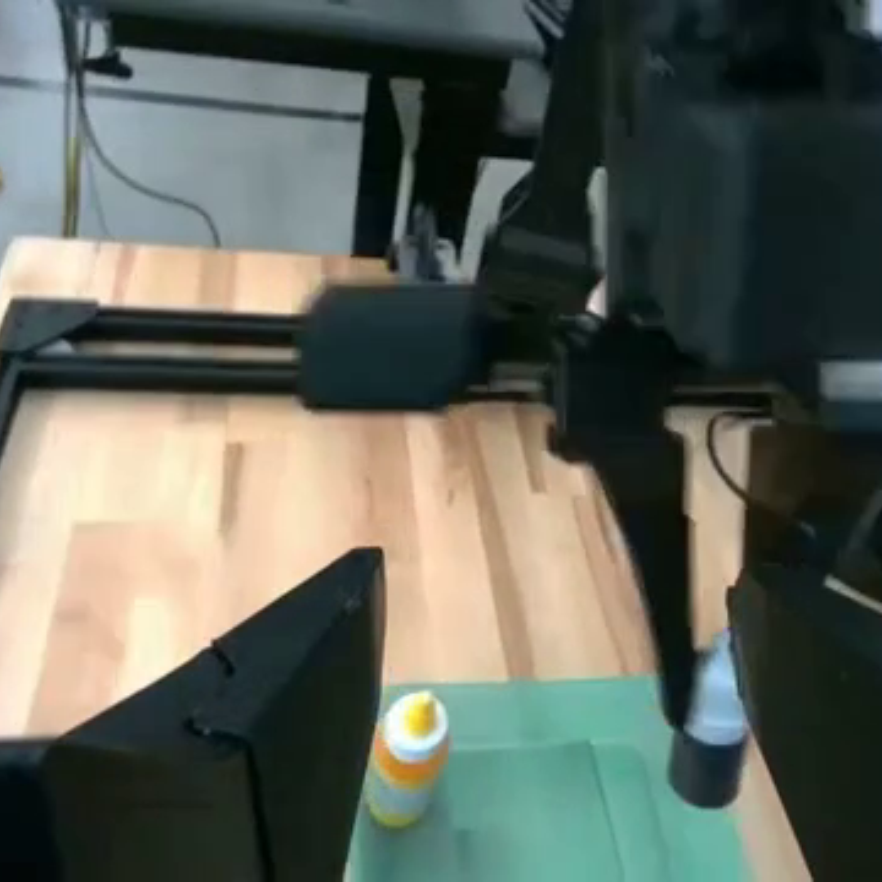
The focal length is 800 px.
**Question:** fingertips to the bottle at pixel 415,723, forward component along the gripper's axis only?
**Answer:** 19.0cm.

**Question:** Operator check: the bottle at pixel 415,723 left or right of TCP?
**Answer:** Left.

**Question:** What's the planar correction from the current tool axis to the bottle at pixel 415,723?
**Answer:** Left by 4.6cm, then down by 17.8cm.

